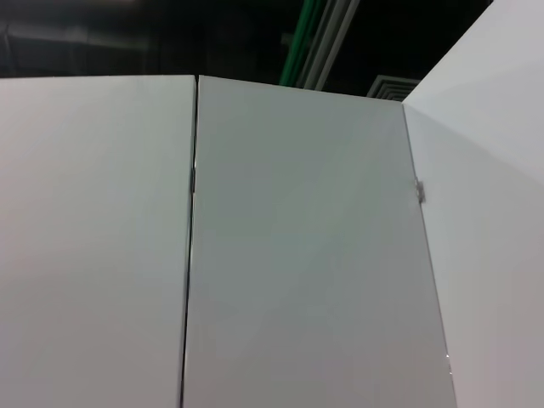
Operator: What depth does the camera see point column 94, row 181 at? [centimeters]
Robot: 85.2cm
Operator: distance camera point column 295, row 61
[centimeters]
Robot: 310.6cm
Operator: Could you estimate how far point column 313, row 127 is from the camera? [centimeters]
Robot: 97.7cm
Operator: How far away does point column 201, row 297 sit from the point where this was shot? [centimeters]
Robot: 79.1cm
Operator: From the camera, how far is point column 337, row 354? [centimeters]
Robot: 78.7cm
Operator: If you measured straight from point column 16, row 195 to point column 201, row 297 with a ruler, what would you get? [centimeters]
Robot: 33.7cm
